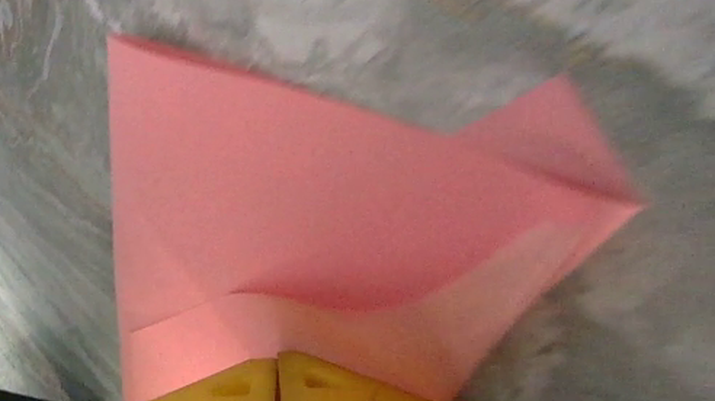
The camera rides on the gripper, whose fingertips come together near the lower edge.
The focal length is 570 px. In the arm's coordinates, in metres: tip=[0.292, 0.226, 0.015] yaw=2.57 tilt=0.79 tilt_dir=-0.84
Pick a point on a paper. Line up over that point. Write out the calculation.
Paper: pixel (291, 218)
Where the gripper would land: (290, 376)
Gap right in the image ≈ 0.002 m
Gap up in the image ≈ 0.029 m
Image right, in the arm's axes = (cos(yaw), sin(yaw)) = (cos(2.57), sin(2.57)) = (-0.841, 0.541)
Image up, in the arm's axes = (-sin(yaw), cos(yaw)) = (-0.541, -0.841)
Move = gap right × image right + gap up × image up = 0.002 × (-0.841, 0.541) + 0.029 × (-0.541, -0.841) = (-0.017, -0.023) m
Target = tip + move = (0.292, 0.226) + (-0.017, -0.023) = (0.275, 0.203) m
Length of the move = √((-0.017)² + (-0.023)²) = 0.029 m
Lined up to begin with (within 0.02 m)? 0.029 ≥ 0.02, so no
